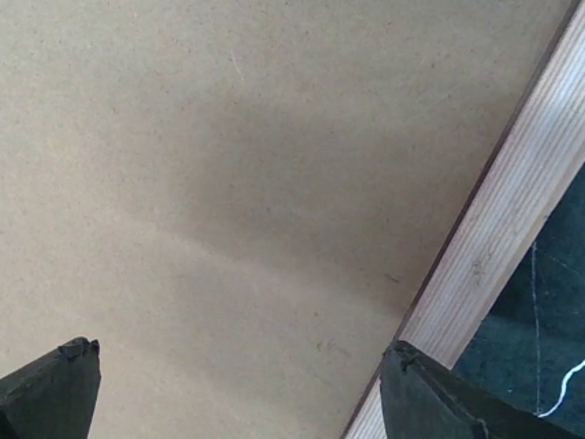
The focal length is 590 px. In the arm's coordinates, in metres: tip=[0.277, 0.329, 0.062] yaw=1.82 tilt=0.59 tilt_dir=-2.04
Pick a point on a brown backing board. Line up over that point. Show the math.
Brown backing board: at (134, 147)
Going straight down, the gripper lands at: (303, 278)
Gap right in the picture ≈ -0.052 m
Gap up in the picture ≈ 0.038 m
Picture right, in the arm's axes = (cos(yaw), sin(yaw)) = (cos(1.82), sin(1.82)) = (-0.247, 0.969)
Picture up, in the arm's axes = (-sin(yaw), cos(yaw)) = (-0.969, -0.247)
Move = gap right × picture right + gap up × picture up = -0.052 × (-0.247, 0.969) + 0.038 × (-0.969, -0.247) = (-0.024, -0.060) m
Goal = tip + move = (0.277, 0.329) + (-0.024, -0.060) = (0.253, 0.269) m
Length of the move = √((-0.024)² + (-0.060)²) = 0.065 m
Already lined up (within 0.02 m)? 0.065 ≥ 0.02, so no
